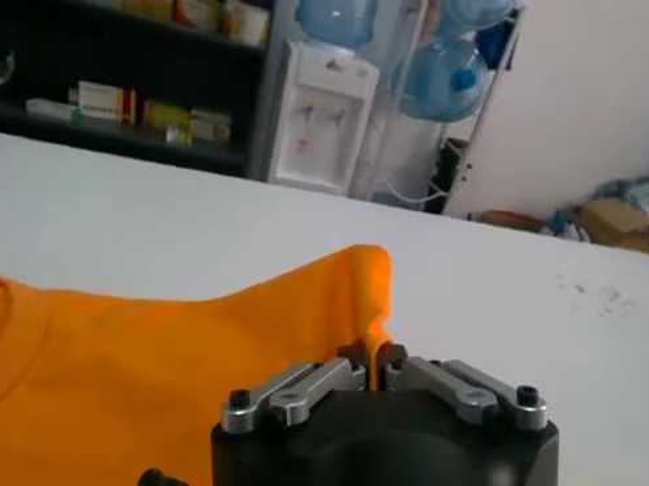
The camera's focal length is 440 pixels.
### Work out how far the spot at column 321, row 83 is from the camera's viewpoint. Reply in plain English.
1.40 m.

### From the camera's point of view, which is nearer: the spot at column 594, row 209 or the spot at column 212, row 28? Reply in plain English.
The nearer one is the spot at column 212, row 28.

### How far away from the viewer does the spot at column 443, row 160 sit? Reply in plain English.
It's 1.90 m away.

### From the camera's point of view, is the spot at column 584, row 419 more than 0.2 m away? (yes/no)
yes

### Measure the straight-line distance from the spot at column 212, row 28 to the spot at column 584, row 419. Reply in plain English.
Best guess: 1.62 m.

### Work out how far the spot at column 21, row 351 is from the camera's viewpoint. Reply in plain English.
Depth: 0.25 m.

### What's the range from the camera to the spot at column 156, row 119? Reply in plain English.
It's about 1.65 m away.

